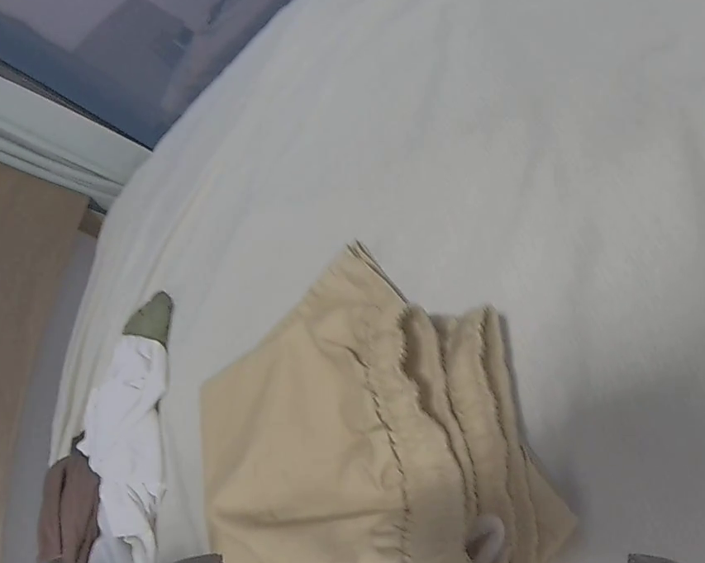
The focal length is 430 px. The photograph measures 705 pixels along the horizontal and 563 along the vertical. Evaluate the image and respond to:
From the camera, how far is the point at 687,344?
0.14 metres

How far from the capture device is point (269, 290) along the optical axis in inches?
15.25

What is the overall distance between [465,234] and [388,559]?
0.612 ft

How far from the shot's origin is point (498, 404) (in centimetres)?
18.5

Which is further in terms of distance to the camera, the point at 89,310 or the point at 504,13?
the point at 89,310

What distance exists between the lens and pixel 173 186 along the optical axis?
2.577ft

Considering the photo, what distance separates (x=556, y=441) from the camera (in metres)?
0.17

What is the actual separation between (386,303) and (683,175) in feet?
0.60

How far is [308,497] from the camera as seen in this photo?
0.23 meters

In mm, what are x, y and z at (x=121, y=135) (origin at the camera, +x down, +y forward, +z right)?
(-428, 1170, -668)

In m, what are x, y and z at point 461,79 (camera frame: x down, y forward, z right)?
(-0.168, 0.333, 0.084)

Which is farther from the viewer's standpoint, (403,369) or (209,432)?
(209,432)

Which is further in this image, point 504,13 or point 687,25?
point 504,13

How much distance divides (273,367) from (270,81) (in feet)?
1.74

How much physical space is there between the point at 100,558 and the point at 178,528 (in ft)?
0.69

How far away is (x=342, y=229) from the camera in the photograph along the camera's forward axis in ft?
1.13

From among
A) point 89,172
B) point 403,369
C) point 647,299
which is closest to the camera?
point 647,299

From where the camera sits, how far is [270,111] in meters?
0.59

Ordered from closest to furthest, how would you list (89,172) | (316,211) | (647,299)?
(647,299)
(316,211)
(89,172)

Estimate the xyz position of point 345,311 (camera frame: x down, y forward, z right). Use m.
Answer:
(0.019, 0.272, -0.004)

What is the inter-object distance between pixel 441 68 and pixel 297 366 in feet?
0.93

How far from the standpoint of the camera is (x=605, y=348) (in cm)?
16.6

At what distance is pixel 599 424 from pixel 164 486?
0.40 meters
